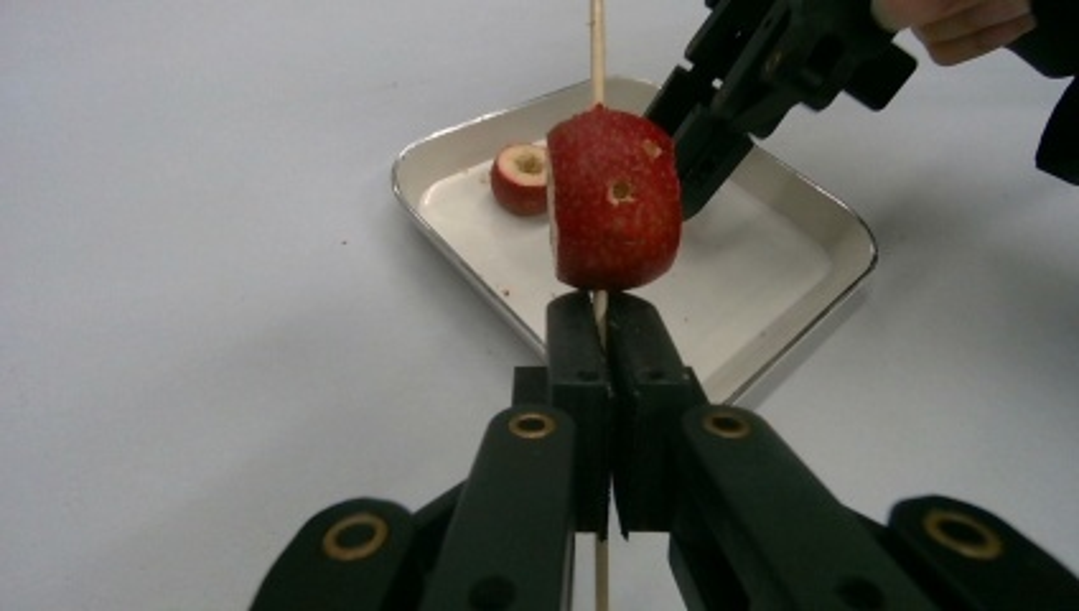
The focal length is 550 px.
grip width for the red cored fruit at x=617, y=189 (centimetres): 2.1
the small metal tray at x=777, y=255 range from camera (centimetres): 22.6
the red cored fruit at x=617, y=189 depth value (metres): 0.088
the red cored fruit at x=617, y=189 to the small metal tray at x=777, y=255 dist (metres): 0.162
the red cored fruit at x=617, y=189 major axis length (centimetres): 3.0
